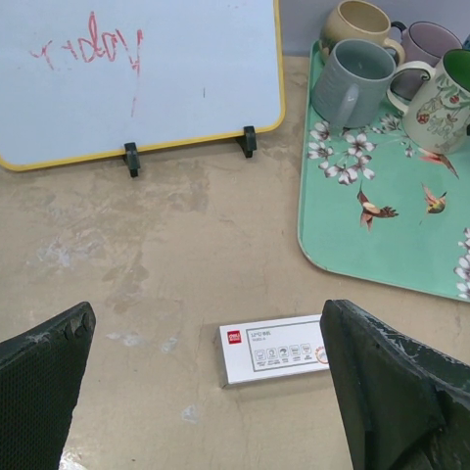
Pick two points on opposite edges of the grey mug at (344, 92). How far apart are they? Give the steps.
True size ≈ 12.7 cm
Edges: (321, 117), (385, 50)
Size in the image = √((385 − 321)² + (117 − 50)²) = 93 px
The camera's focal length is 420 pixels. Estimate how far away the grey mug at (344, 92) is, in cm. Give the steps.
Depth = focal length × true size / size in the image = 420 × 12.7 / 93 = 57.4 cm
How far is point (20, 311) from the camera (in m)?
0.41
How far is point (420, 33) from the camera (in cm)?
64.6
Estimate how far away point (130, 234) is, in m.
0.47
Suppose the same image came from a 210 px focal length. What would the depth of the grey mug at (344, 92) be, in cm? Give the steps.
Depth = focal length × true size / size in the image = 210 × 12.7 / 93 = 28.7 cm
